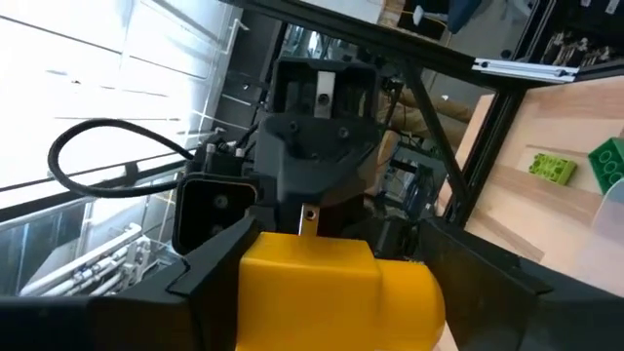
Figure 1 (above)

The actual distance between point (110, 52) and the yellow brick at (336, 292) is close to 3.32 metres.
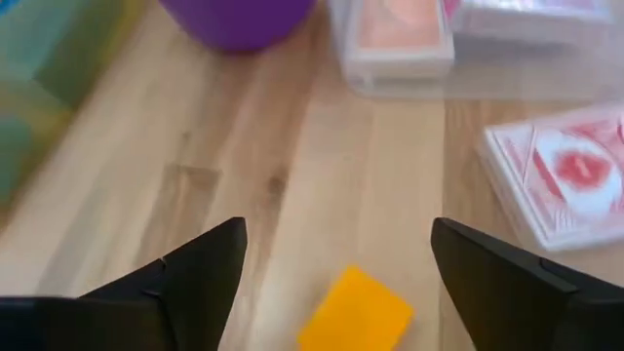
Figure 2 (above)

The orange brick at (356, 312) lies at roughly 0.12 metres from the camera.
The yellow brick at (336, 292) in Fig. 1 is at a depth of 0.08 metres.
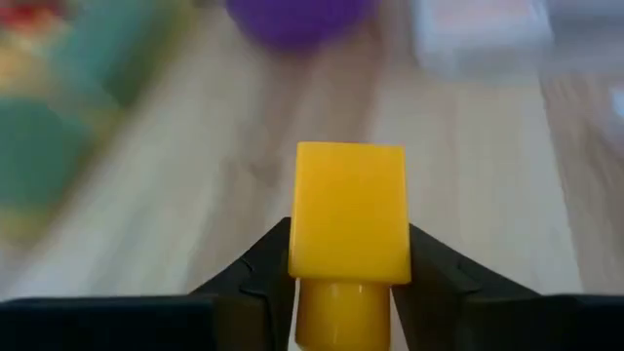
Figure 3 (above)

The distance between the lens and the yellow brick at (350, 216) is 0.08 metres.
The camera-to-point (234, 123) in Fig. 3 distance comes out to 0.20 metres.
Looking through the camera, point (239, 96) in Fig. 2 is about 0.23 metres away.
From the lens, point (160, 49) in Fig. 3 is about 0.26 metres away.
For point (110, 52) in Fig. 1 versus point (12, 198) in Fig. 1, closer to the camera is point (12, 198) in Fig. 1.
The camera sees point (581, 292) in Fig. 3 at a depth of 0.12 metres.
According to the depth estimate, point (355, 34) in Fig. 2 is 0.21 metres from the camera.
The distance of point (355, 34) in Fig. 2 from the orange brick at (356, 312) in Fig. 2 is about 0.17 metres.
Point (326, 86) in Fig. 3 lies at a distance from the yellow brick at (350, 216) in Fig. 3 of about 0.14 metres.
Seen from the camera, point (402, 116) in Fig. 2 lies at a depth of 0.20 metres.
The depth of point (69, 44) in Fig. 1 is 2.29 metres.
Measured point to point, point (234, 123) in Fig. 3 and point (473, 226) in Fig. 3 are 0.15 metres apart.
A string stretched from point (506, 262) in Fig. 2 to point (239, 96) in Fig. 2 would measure 0.20 metres.
